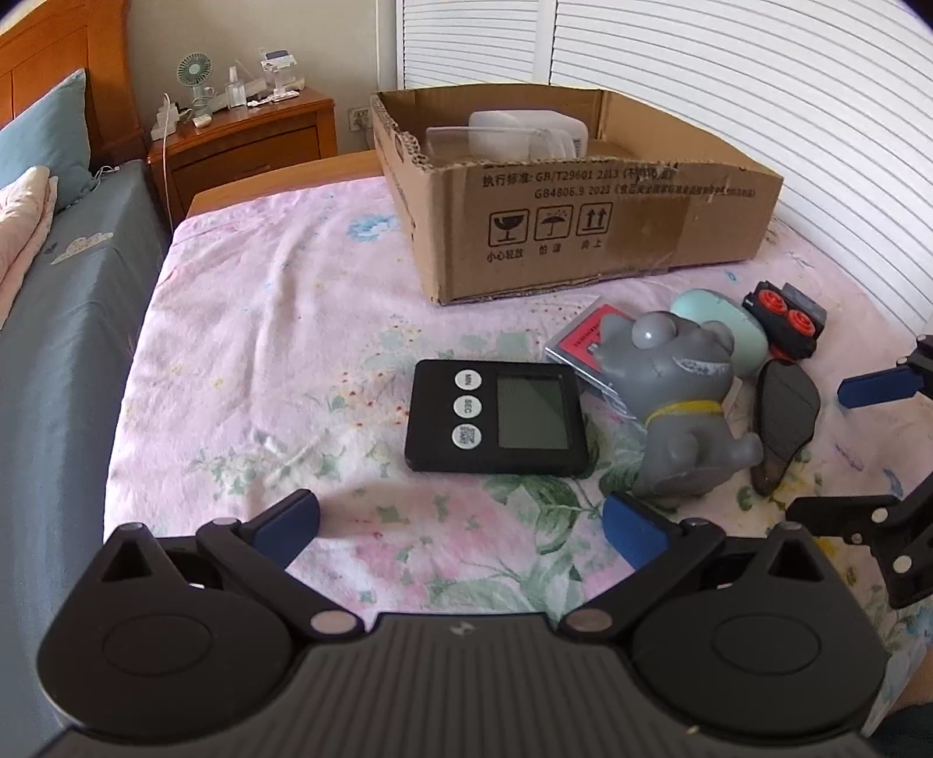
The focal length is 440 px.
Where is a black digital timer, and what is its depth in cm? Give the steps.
Pixel: (477, 417)
Opposite edges: (409, 414), (583, 420)
Size in the image = sqrt((583 - 409)^2 + (420 - 414)^2) = 174 px
True size ≈ 6.8 cm
Distance from the camera = focal length * true size / size in the image = 440 * 6.8 / 174 = 17.2 cm
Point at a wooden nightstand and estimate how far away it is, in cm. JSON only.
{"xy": [244, 143], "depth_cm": 81.1}
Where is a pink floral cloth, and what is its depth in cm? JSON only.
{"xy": [290, 327], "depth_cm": 21.2}
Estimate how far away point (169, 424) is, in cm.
17.1
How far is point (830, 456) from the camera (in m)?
0.161
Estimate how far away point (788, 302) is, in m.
0.198
